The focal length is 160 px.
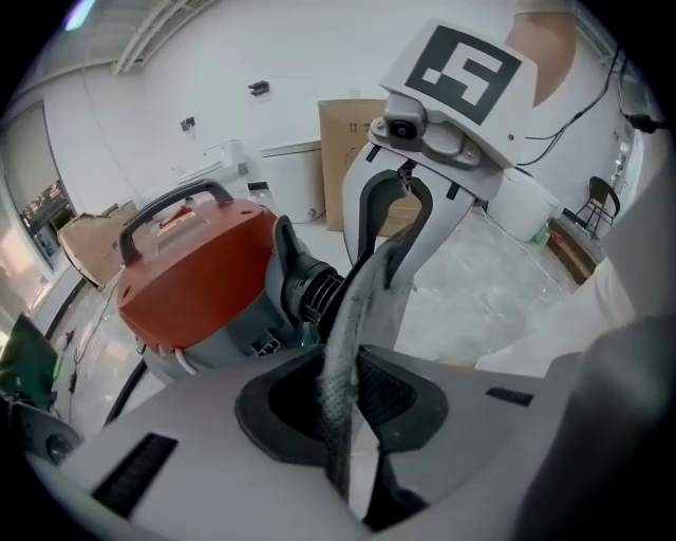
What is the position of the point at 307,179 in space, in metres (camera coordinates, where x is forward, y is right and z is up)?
(0.807, -0.158, 0.488)

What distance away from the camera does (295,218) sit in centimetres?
99.0

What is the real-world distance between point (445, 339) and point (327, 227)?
2.627 ft

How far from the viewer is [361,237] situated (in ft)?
0.426

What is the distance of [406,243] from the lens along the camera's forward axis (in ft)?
0.370

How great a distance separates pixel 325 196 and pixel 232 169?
46.14 inches

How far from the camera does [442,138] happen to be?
71mm

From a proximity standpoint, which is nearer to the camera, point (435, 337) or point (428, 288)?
point (435, 337)

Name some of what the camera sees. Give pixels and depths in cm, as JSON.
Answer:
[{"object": "black ribbed socket", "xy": [316, 286], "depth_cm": 13.2}]

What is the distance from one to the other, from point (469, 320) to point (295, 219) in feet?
3.489

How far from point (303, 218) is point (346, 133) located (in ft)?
1.852

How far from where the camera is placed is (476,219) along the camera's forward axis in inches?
42.74

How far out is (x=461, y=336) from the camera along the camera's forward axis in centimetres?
45.2

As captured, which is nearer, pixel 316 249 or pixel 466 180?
pixel 466 180

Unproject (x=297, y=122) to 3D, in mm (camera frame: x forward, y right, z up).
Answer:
(1162, -367, 1363)

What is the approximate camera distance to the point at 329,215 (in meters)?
0.867

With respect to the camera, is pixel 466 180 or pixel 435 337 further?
pixel 435 337

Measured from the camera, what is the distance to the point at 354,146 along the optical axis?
22.68 inches
